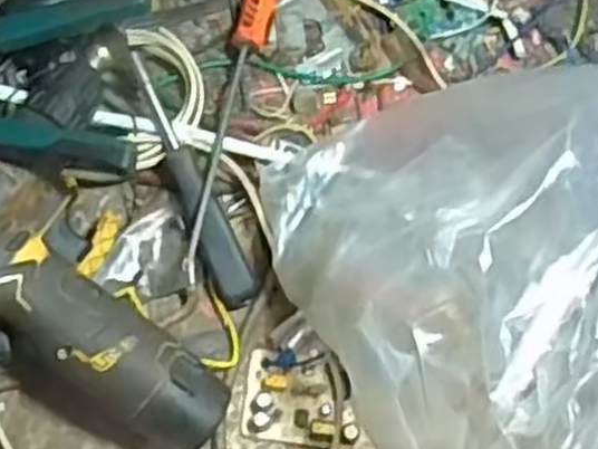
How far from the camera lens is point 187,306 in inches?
21.03

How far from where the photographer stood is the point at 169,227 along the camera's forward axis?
543mm

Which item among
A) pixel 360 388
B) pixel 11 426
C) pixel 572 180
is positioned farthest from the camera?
pixel 11 426

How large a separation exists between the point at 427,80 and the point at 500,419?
274mm

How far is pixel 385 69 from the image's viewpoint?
1.940ft

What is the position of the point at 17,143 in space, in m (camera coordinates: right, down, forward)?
(-0.147, -0.042, 0.456)

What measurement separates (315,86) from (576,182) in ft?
0.79

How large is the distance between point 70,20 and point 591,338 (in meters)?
0.32

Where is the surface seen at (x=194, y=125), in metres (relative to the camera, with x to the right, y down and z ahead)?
(-0.064, -0.061, 0.547)

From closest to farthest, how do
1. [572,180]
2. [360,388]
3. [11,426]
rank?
[572,180] < [360,388] < [11,426]

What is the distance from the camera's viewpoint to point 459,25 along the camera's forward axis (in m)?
0.60

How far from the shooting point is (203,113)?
0.56 m

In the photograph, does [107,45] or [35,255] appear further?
[107,45]

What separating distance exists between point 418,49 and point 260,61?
0.10 metres

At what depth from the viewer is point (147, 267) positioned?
1.762 ft

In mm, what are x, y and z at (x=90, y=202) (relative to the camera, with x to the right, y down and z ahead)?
(-131, -14, 555)

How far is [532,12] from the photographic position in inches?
24.06

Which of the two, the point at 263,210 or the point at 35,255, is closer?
the point at 35,255

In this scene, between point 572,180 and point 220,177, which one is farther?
point 220,177

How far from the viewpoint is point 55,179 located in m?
0.49

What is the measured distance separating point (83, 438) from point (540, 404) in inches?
10.02

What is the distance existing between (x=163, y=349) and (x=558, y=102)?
0.773 ft

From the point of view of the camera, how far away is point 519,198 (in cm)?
38.4
